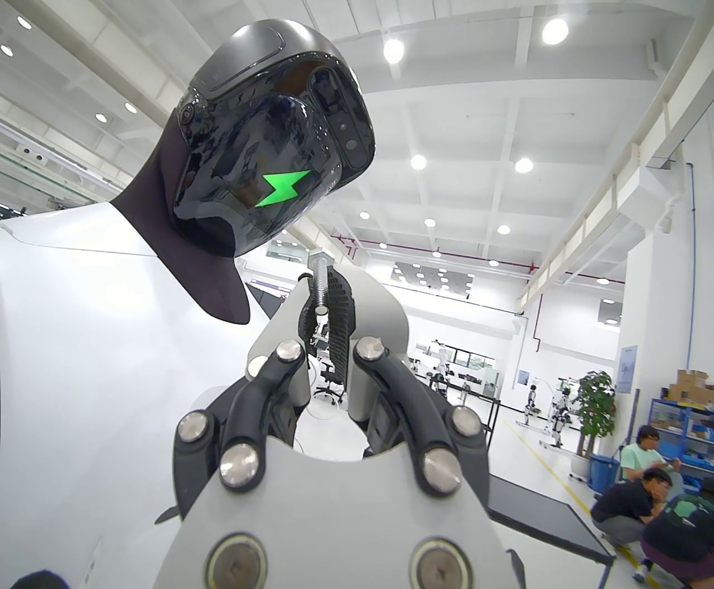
**Question:** Quick one: depth of the spot at column 546, row 14?
**Answer:** 7.9 ft

**Question:** How far from the spot at column 286, row 86 is the threaded metal bolt at column 319, row 276?
**Answer:** 0.6 ft

**Question:** i need the depth for the spot at column 392, row 124
**Answer:** 13.9 ft

**Question:** For my depth test, please say which of the spot at column 462, row 163 and the threaded metal bolt at column 319, row 276 is the farther object.
**Answer:** The spot at column 462, row 163

